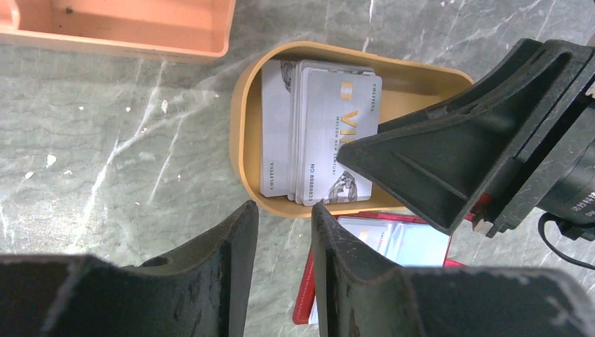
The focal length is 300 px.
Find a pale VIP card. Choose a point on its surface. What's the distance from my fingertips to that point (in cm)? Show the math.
Where the fingertips would meet: at (284, 206), depth ~ 14.9 cm
Pale VIP card: at (344, 94), depth ~ 19.3 cm
Ahead = object depth - fingertip depth = 19.3 - 14.9 = 4.4 cm
Right of the fingertips ~ 3.6 cm
Down from the fingertips ~ -6.6 cm
Distance = sqrt(ahead**2 + right**2 + down**2) = sqrt(4.4**2 + 3.6**2 + (-6.6)**2) = 8.7 cm
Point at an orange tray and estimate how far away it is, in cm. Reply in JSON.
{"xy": [174, 31], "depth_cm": 17.5}
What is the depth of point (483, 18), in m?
0.270
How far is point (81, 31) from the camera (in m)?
0.158
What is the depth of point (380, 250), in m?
0.268
